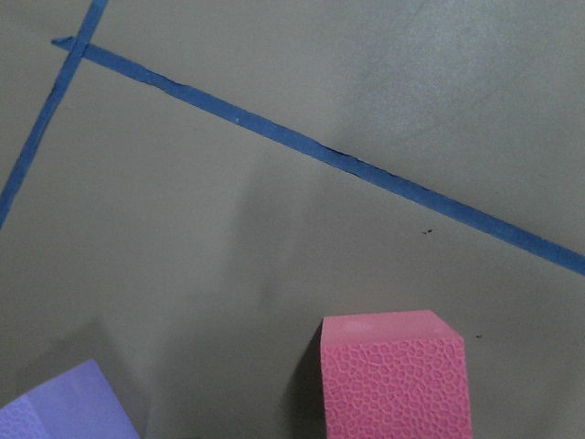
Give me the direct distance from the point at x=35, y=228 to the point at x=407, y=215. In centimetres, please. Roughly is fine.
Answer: 23 cm
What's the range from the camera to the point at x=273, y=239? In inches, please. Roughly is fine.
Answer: 10 in
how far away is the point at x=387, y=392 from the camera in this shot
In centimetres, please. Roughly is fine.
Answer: 18 cm
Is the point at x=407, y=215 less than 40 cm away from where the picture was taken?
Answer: yes
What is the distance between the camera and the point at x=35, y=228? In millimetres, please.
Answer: 261 mm
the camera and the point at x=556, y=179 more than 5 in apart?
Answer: yes
